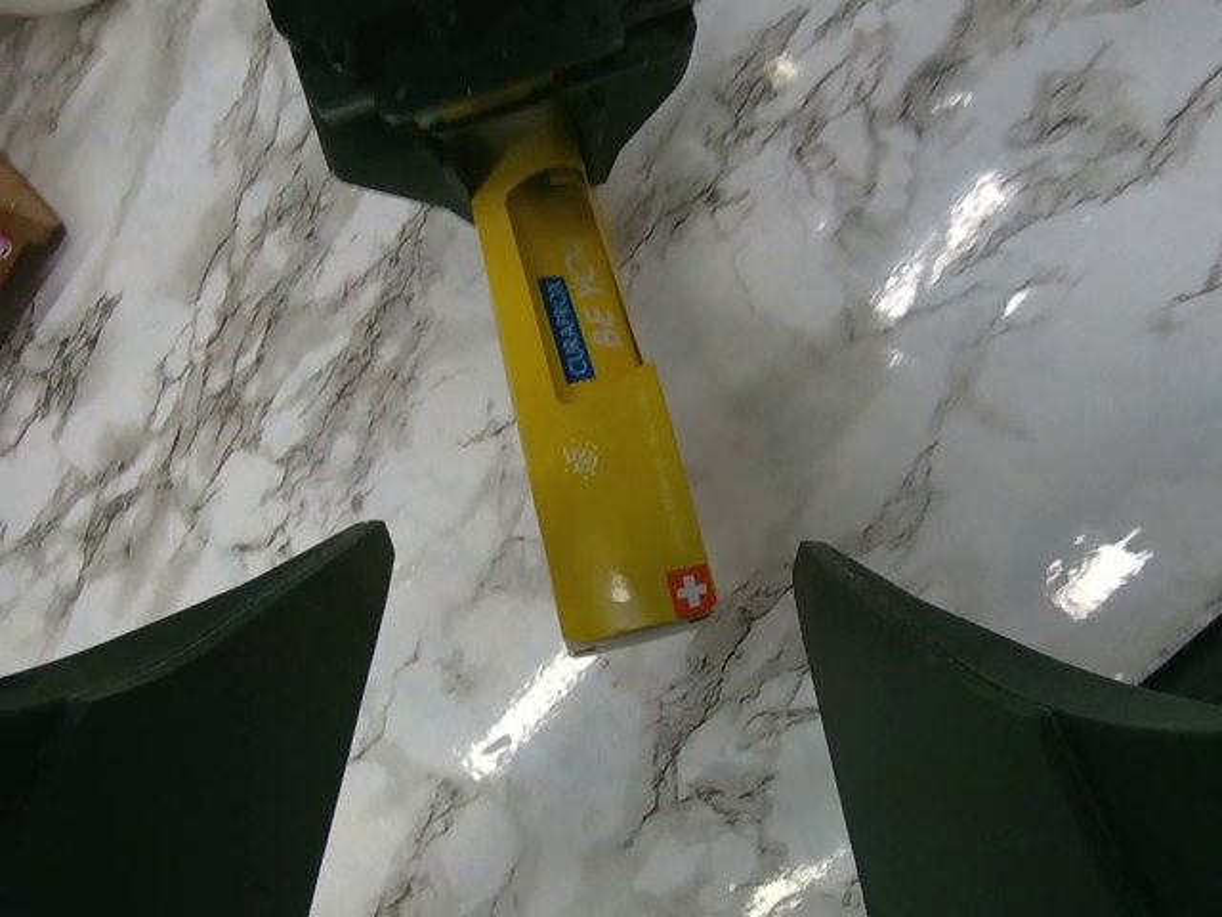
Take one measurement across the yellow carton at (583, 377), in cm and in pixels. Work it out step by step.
True size ≈ 3.3 cm
Endpoints: (514, 395), (646, 362)
Size in pixels = √((646 - 514)² + (395 - 362)²) = 136 px
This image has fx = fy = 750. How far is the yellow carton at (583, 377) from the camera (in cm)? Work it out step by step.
Distance = focal length · true size / size in pixels = 750 · 3.3 / 136 = 18.2 cm
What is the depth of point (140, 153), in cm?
33.6
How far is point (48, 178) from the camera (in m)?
0.354
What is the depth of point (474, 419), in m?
0.269
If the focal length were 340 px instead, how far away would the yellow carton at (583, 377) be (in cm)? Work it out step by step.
Distance = focal length · true size / size in pixels = 340 · 3.3 / 136 = 8.2 cm
